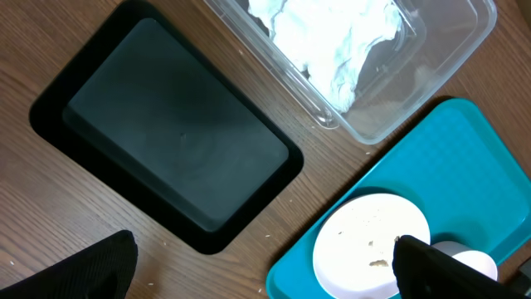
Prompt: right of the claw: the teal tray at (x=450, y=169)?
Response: Yes.

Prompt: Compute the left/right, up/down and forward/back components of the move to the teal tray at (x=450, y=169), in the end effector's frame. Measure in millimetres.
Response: The fingertips will meet the teal tray at (x=450, y=169) after a gripper-frame move of 285 mm to the right, 136 mm down and 290 mm forward.

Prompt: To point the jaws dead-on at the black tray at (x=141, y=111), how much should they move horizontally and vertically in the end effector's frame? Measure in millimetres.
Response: It's 156 mm to the left and 31 mm down in the gripper's frame.

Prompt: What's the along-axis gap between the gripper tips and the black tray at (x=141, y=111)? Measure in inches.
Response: The black tray at (x=141, y=111): 9.8 in.

